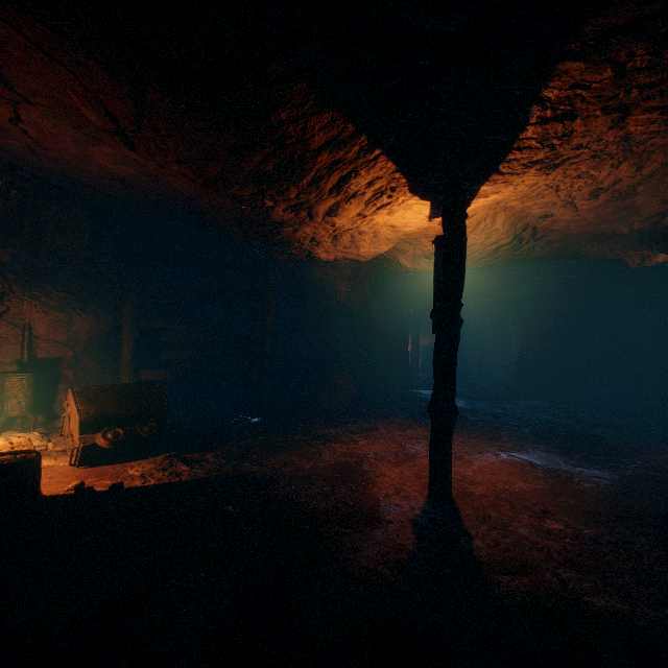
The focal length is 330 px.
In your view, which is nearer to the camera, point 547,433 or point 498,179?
point 498,179

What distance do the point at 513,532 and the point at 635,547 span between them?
4.70 feet

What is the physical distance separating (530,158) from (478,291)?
37.4 ft

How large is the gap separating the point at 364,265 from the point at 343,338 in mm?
3672

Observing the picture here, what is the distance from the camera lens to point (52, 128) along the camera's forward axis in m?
4.50

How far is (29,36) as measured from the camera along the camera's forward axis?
106 inches

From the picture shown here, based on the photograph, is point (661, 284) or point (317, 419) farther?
point (661, 284)

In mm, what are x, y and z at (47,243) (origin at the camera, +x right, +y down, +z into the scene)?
(-6648, -2095, 7750)

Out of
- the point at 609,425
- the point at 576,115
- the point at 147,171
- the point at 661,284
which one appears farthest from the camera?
the point at 661,284

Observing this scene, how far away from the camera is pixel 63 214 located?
23.9 ft

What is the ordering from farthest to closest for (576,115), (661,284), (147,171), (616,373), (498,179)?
(616,373), (661,284), (147,171), (498,179), (576,115)

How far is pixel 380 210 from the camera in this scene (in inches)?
244

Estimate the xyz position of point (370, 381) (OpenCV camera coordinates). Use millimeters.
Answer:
(1416, 1867, 13133)

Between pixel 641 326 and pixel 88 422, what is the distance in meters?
18.2

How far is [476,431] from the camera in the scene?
880 centimetres

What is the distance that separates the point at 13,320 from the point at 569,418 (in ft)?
51.5

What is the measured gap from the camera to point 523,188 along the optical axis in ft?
18.1

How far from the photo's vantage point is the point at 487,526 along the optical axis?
4469mm

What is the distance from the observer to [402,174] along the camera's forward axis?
5.06 m

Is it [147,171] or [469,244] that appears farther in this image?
[469,244]

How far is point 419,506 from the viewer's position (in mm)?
4914

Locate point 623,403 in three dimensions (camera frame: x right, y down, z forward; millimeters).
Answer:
(11246, 2695, 12969)

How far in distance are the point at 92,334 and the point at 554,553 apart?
10.3 metres
